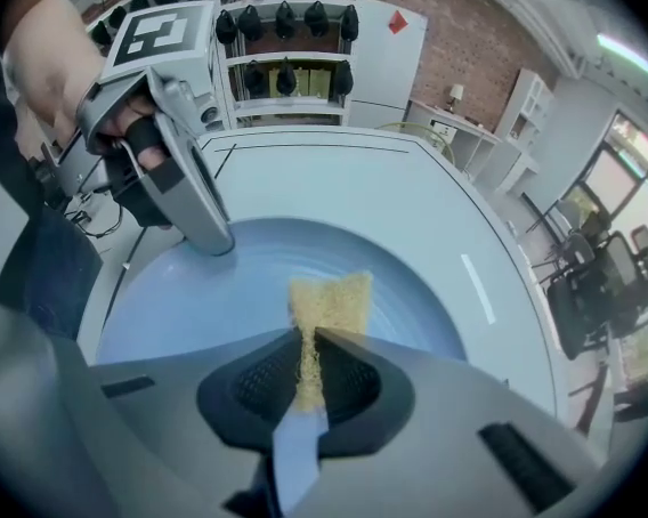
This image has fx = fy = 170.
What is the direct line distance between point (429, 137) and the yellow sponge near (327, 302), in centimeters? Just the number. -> 210.4
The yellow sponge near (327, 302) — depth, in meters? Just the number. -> 0.118
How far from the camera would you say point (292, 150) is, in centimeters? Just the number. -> 27.1
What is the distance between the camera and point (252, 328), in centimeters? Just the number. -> 12.2
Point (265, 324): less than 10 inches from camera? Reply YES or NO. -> YES
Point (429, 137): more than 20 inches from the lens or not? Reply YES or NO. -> YES
